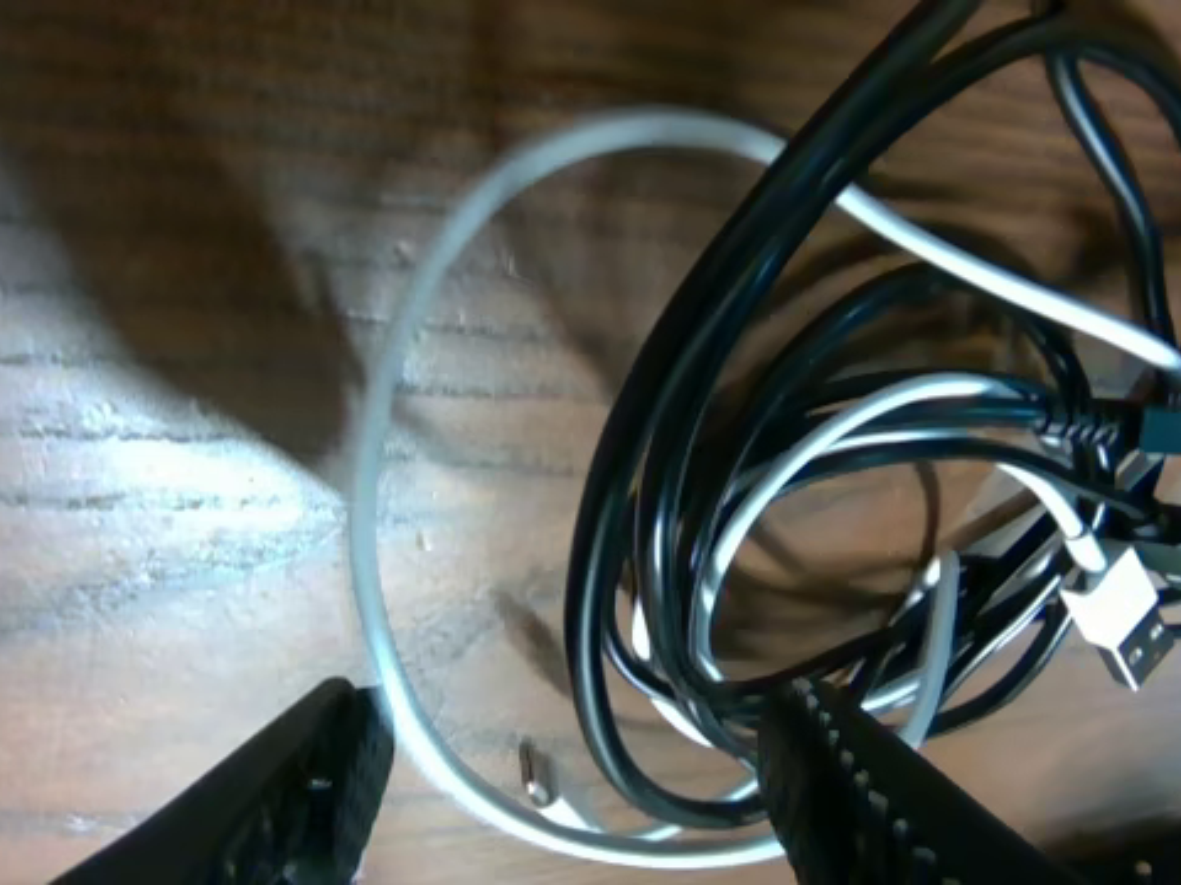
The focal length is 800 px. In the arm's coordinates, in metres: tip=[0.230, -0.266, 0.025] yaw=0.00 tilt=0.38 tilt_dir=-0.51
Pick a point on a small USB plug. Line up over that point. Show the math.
Small USB plug: pixel (1118, 618)
Spot straight below the gripper: (497, 529)
Error right in the picture ~ 0.103 m
Error up in the picture ~ -0.023 m
Picture right, in the arm's axes = (cos(yaw), sin(yaw)) = (cos(0.00), sin(0.00)) = (1.000, 0.000)
Picture up, in the arm's axes = (-sin(yaw), cos(yaw)) = (0.000, 1.000)
Move = error right * picture right + error up * picture up = 0.103 * (1.000, 0.000) + (-0.023) * (0.000, 1.000) = (0.103, -0.023) m
Goal = tip + move = (0.230, -0.266) + (0.103, -0.023) = (0.333, -0.289) m
Length of the move = sqrt(0.103**2 + (-0.023)**2) = 0.106 m
Lined up already (within 0.02 m)? 0.106 >= 0.02, so no
